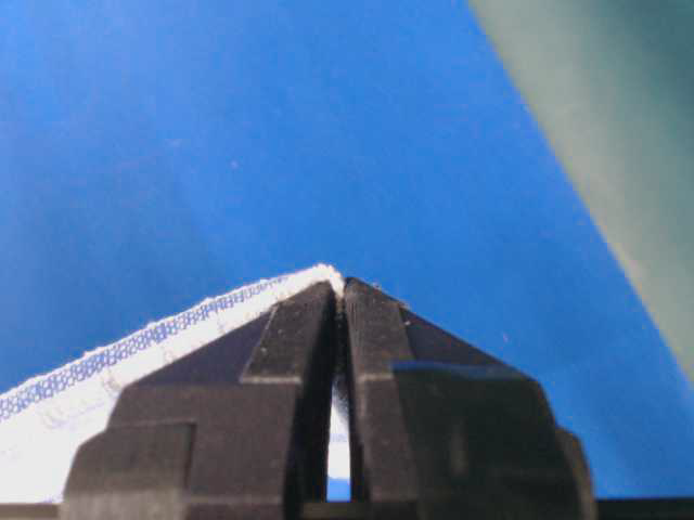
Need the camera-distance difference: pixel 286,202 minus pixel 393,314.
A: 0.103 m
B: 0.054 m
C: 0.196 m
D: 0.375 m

C: 0.196 m

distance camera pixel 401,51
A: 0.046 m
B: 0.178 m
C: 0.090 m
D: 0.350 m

D: 0.350 m

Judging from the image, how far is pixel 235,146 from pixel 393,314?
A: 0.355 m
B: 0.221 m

B: 0.221 m

